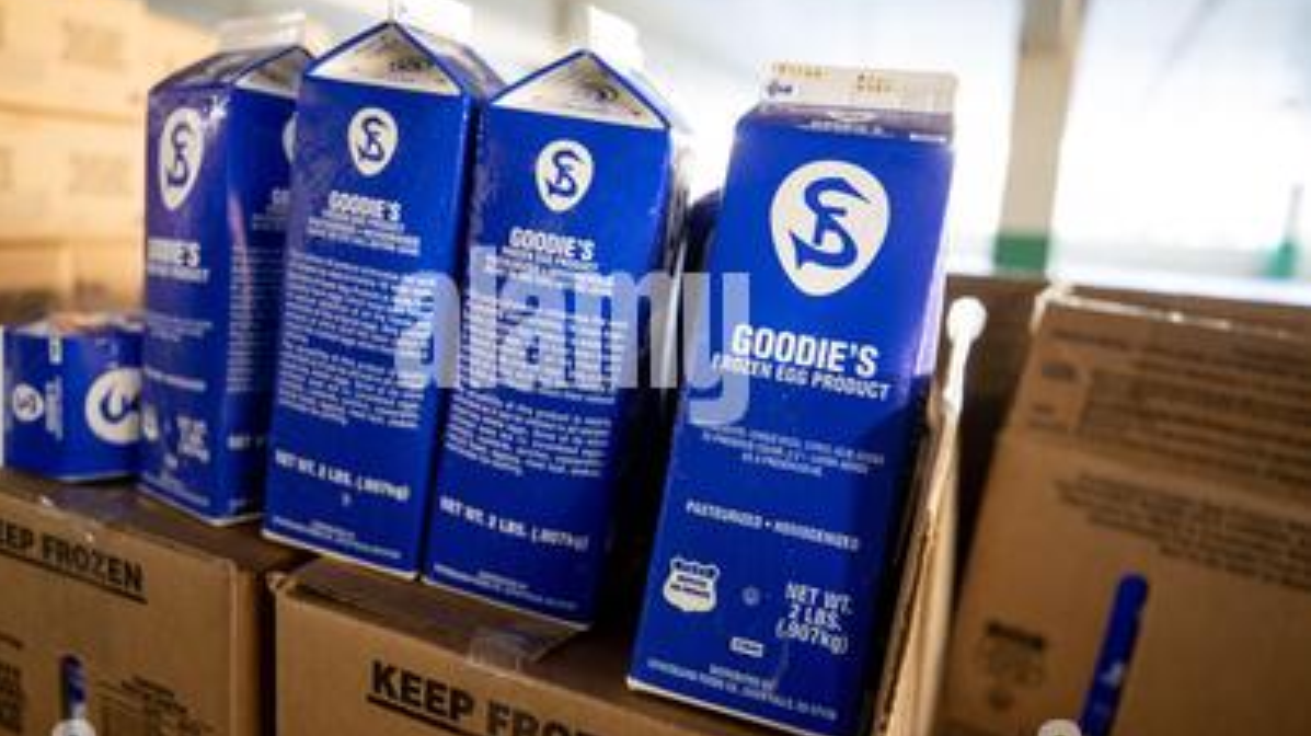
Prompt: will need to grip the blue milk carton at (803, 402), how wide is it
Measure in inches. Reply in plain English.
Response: Around 3.0 in across.

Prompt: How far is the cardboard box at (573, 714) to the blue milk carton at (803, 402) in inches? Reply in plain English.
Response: They're about 5.4 in apart.

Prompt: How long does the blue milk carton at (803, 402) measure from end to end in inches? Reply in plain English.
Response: Looks like 8.4 in.

